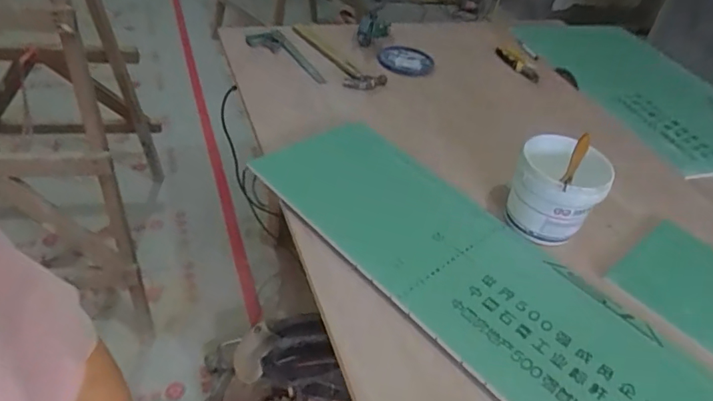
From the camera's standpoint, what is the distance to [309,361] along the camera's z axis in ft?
3.567

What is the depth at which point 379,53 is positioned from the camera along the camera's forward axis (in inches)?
55.40

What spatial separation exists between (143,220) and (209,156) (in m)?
0.482

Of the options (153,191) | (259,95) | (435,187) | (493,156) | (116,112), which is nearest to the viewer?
(435,187)

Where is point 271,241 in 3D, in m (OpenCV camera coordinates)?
(-0.296, 0.145, 1.761)

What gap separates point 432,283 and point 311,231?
221 millimetres

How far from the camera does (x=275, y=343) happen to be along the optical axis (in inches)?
45.01

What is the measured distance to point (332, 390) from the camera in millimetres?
1209

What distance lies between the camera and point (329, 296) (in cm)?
76.2

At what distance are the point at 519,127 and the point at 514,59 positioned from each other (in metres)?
0.262

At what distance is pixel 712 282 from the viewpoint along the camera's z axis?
88.0 centimetres

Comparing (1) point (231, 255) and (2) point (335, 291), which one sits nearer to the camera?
(2) point (335, 291)

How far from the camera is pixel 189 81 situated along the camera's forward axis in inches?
101.07

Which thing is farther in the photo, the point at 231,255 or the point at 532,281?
the point at 231,255

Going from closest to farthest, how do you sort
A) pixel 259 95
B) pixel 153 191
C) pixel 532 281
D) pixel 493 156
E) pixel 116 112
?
pixel 532 281 → pixel 259 95 → pixel 493 156 → pixel 116 112 → pixel 153 191

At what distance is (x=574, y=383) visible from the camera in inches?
26.80

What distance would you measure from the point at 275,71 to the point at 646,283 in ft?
3.135

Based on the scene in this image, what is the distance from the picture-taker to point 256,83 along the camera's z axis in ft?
4.106

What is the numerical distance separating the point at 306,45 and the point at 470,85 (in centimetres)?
47.6

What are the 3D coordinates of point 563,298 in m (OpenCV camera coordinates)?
(0.334, 0.158, 0.802)

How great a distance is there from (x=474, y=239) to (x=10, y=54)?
1440 millimetres

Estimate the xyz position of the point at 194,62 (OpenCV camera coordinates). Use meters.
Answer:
(-0.836, -0.712, 2.624)

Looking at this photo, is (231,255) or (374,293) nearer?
(374,293)
